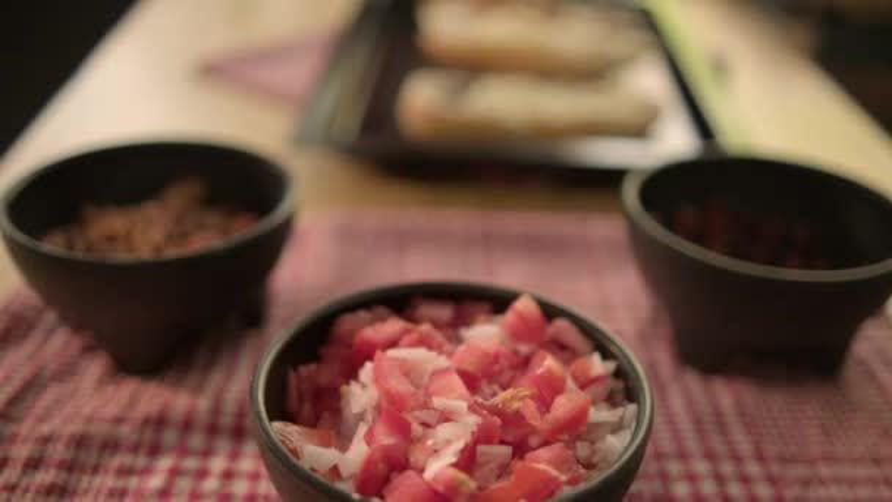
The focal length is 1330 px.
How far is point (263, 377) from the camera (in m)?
0.381
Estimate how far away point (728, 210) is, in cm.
51.2
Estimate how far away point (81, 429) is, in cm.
42.7
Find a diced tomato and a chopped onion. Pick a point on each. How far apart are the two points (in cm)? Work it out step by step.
Diced tomato: at (302, 436), depth ≈ 37.3 cm
Chopped onion: at (418, 361), depth ≈ 39.2 cm
Offset in the image plane ≈ 3.7 cm
Depth offset = 39.2 − 37.3 = 1.9 cm
Distance = √(offset in the image plane² + depth offset²) = √(3.7² + 1.9²) = 4.2 cm
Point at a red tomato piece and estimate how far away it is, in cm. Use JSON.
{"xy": [390, 436], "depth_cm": 36.2}
